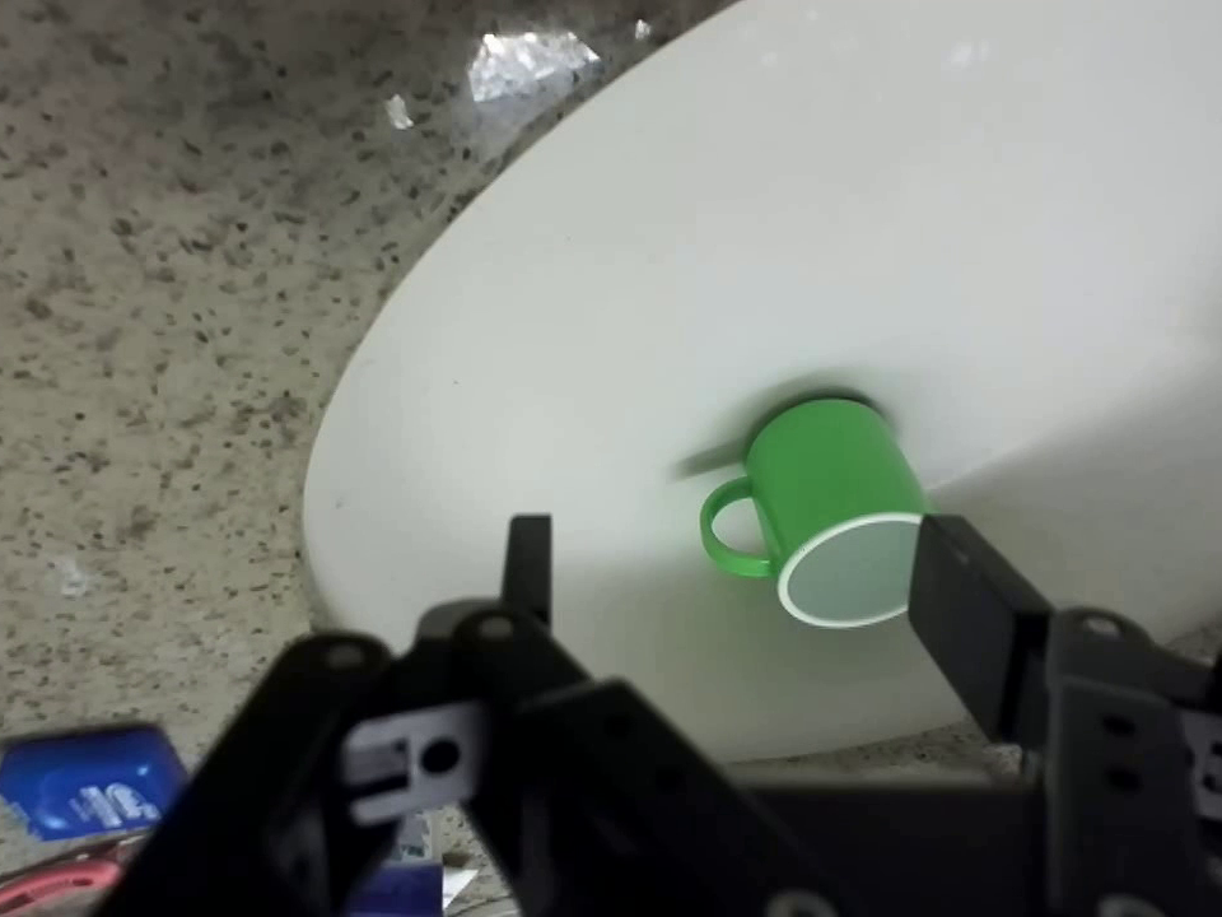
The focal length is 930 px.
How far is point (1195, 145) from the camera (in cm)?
35.0
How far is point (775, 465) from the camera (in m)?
0.42
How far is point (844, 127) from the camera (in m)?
0.33
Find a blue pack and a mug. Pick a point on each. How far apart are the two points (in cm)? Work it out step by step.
Blue pack: at (91, 780), depth ≈ 30.0 cm
Mug: at (830, 464), depth ≈ 41.0 cm
Difference across the image ≈ 28.7 cm
Depth difference = 41.0 - 30.0 = 11.0 cm
Total distance = sqrt(difference across the image^2 + depth difference^2) = sqrt(28.7^2 + 11.0^2) = 30.7 cm
